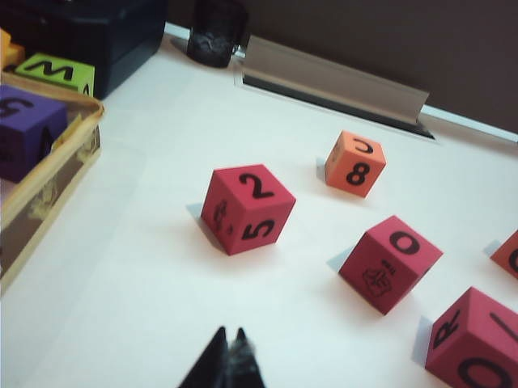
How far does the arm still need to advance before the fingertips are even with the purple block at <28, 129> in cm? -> 18 centimetres
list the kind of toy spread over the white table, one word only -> Blocks
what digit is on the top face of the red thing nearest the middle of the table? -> The top face has a black 2 on it.
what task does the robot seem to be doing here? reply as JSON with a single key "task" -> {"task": "picking up or sorting blocks"}
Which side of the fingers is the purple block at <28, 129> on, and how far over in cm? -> 16 centimetres left
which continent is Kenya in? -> Africa
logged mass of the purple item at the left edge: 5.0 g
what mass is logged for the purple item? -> The logged mass of the purple item is 5.0 g.
